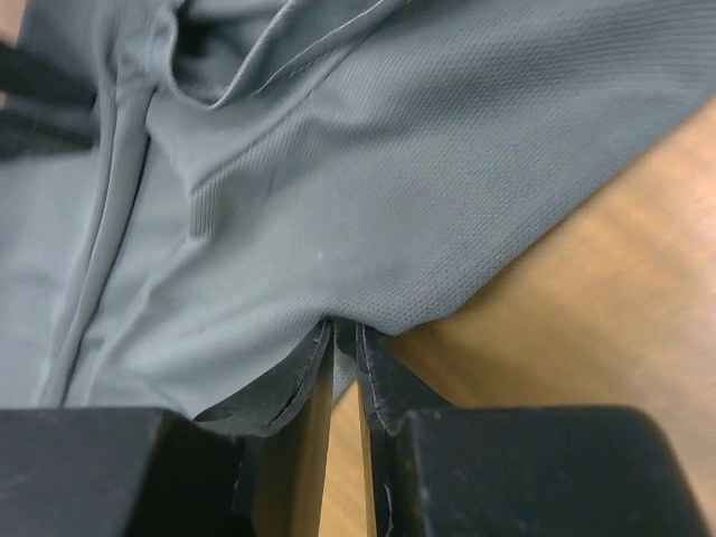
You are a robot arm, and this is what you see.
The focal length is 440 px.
the cloth at (x=307, y=161) offset left or right of the jaws = Left: 0.012 m.
end effector approach distance the cloth at (x=307, y=161) = 0.042 m.
